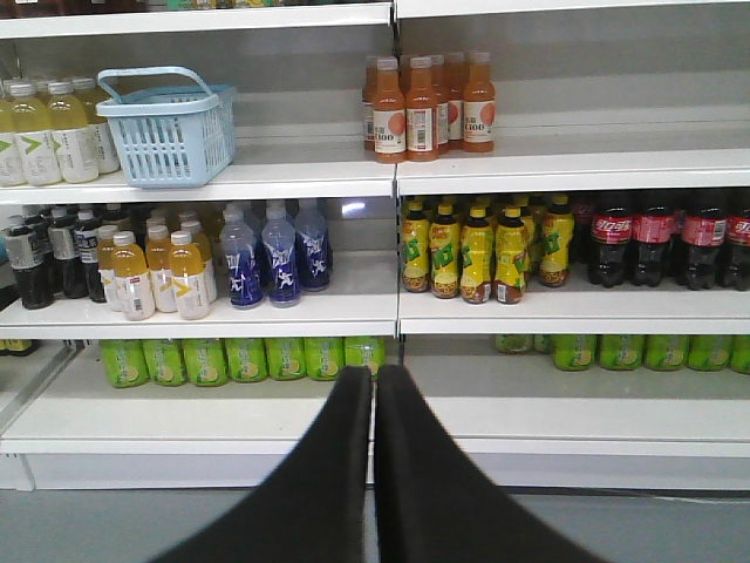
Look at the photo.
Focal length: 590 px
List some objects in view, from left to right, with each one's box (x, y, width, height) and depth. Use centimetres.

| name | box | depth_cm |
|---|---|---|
| light blue plastic basket | [96, 67, 141, 121] | 103.5 |
| green can | [100, 339, 49, 49] | 143.1 |
| yellow bottle | [112, 231, 43, 89] | 120.4 |
| green can | [142, 339, 44, 47] | 143.0 |
| green can | [183, 338, 46, 49] | 141.9 |
| green can | [224, 338, 44, 44] | 142.7 |
| green can | [265, 338, 42, 43] | 144.1 |
| green can | [304, 337, 41, 44] | 142.5 |
| green can | [345, 337, 41, 38] | 140.1 |
| orange juice bottle | [373, 57, 32, 106] | 114.5 |
| orange juice bottle | [405, 56, 33, 106] | 114.9 |
| orange juice bottle | [431, 54, 19, 100] | 119.0 |
| orange juice bottle | [444, 52, 24, 98] | 123.6 |
| orange juice bottle | [463, 52, 33, 100] | 120.4 |
| green can | [551, 334, 45, 37] | 122.1 |
| dark cola bottle | [587, 191, 46, 96] | 106.8 |
| green can | [599, 334, 46, 37] | 121.8 |
| dark cola bottle | [629, 190, 46, 97] | 104.9 |
| green can | [645, 334, 45, 37] | 120.9 |
| green can | [688, 335, 44, 36] | 119.7 |

